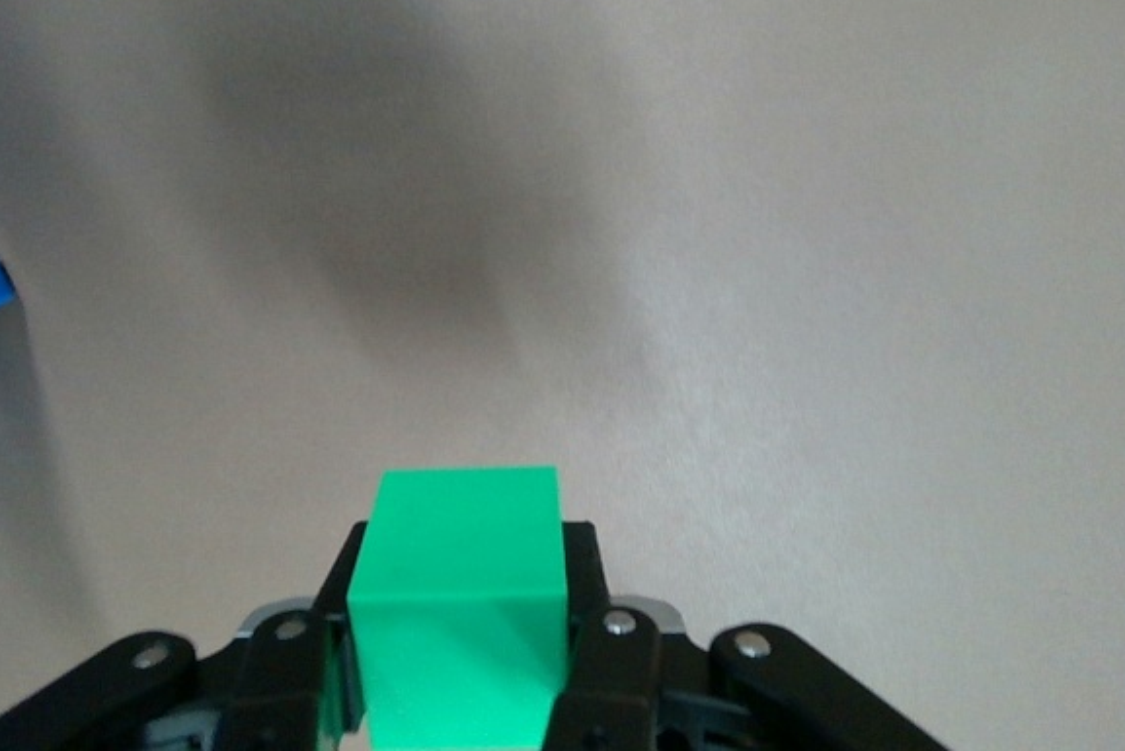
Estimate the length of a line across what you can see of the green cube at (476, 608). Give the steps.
Physical span ≈ 3.4 cm
Endpoints: (350, 611), (566, 607)
Span in pixels = sqrt((566 - 350)^2 + (611 - 607)^2) = 216 px
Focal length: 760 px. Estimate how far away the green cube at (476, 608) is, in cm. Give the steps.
Distance = focal length * physical span / span in pixels = 760 * 3.4 / 216 = 12.0 cm
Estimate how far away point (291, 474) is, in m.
0.260
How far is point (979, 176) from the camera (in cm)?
23.5
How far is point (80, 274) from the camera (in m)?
0.256
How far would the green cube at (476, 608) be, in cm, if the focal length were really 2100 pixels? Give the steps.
Distance = focal length * physical span / span in pixels = 2100 * 3.4 / 216 = 33.1 cm
